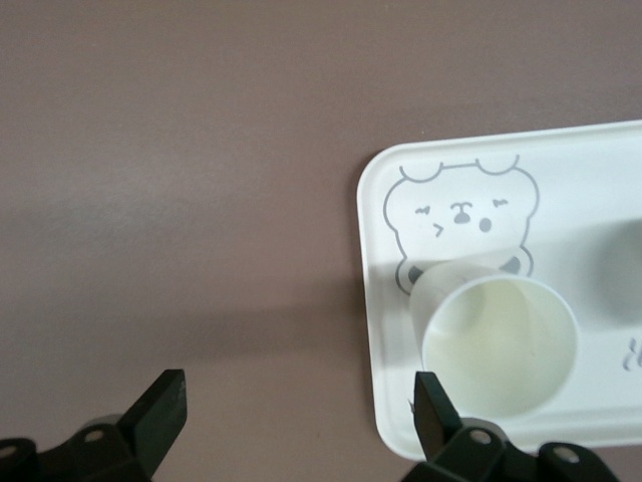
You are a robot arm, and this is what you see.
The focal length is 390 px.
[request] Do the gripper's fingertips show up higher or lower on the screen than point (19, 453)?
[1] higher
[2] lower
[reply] [1] higher
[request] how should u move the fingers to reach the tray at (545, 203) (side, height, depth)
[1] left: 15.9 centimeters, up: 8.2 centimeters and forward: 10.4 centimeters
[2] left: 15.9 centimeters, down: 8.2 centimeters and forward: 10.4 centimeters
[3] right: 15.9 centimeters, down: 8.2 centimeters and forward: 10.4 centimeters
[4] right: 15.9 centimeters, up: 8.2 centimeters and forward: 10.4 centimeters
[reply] [4] right: 15.9 centimeters, up: 8.2 centimeters and forward: 10.4 centimeters
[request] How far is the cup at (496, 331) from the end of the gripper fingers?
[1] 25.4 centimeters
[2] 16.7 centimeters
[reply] [2] 16.7 centimeters
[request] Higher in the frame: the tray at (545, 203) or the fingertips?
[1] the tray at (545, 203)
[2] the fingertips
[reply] [1] the tray at (545, 203)
